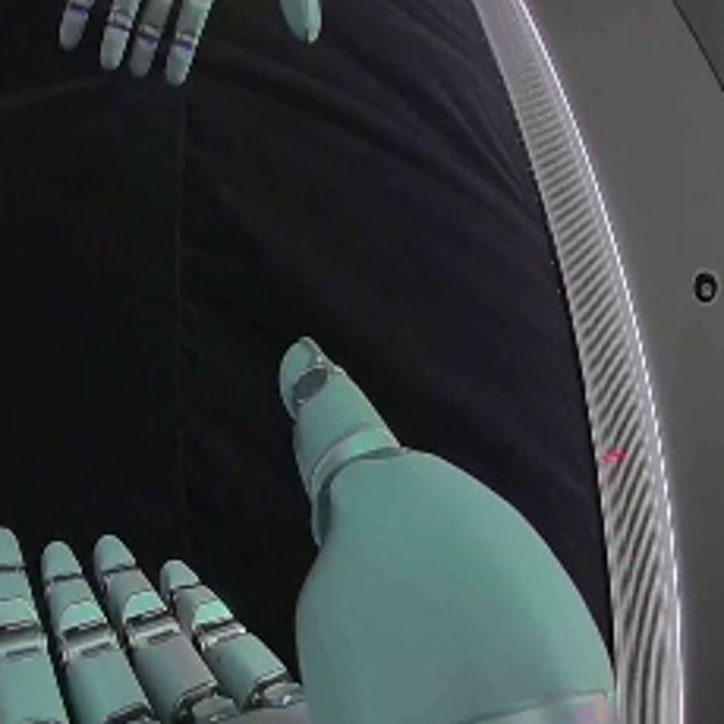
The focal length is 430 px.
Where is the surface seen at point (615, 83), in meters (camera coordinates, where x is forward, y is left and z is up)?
(1.384, -0.965, 0.876)

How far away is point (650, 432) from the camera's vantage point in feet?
3.722

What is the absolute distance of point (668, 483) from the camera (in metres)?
1.088

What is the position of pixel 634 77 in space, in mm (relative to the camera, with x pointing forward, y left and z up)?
(1328, -1018, 882)

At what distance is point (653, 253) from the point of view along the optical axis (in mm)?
1231

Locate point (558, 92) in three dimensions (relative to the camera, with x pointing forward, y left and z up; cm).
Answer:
(153.1, -79.0, 88.0)

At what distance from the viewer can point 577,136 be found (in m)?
1.459

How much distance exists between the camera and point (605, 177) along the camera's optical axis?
4.535ft

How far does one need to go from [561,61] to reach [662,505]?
1.414 m

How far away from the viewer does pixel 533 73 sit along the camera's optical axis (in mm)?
1611

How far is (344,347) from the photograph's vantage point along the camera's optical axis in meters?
0.684

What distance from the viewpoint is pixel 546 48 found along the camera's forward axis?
1.622m

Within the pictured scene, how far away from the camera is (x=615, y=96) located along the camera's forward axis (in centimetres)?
138.0
